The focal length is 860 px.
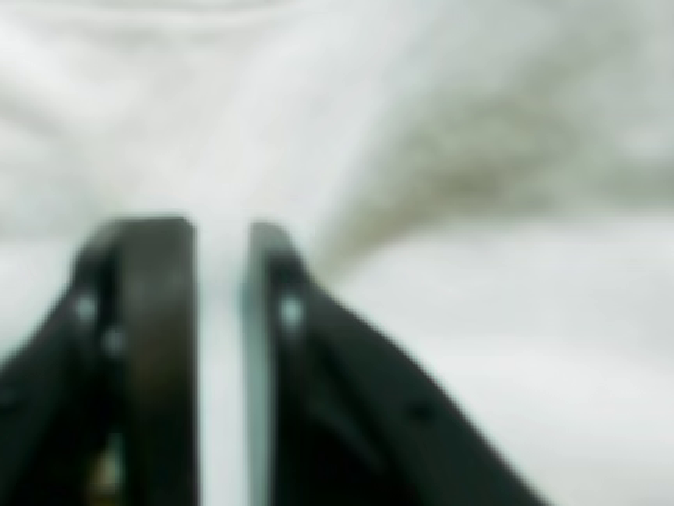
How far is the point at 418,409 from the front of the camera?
8.4 centimetres

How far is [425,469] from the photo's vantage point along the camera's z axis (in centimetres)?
7.5

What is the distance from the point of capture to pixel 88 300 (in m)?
0.095

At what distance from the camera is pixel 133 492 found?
94 mm

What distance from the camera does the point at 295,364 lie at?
9.3 cm

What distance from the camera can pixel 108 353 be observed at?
0.307ft

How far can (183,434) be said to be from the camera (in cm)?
9.4
